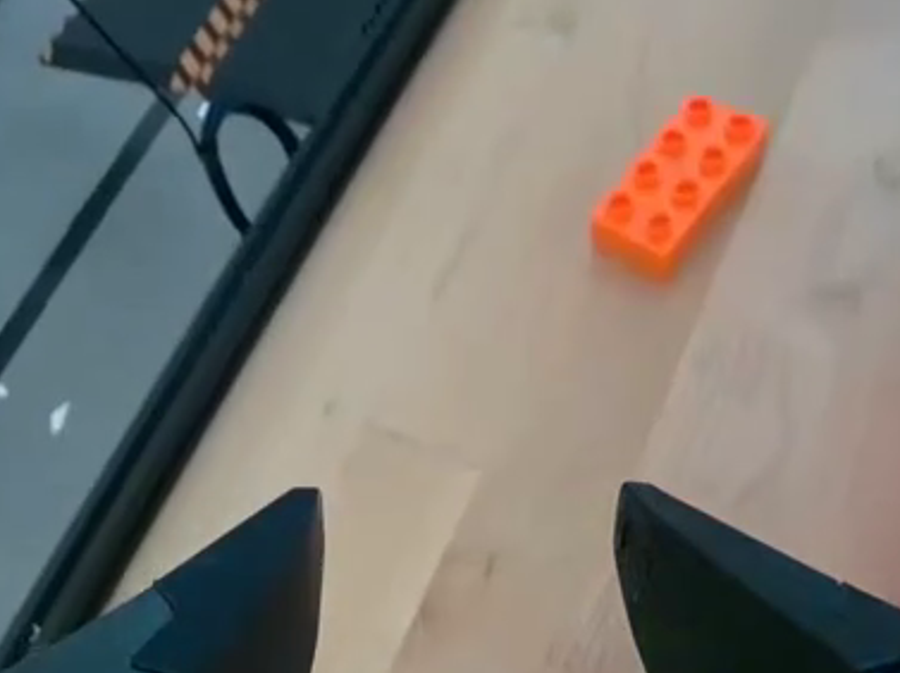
To bring the fingertips to the orange block near (681, 182), the gripper must move 9.0 cm to the right, 3.4 cm up and 18.7 cm forward.
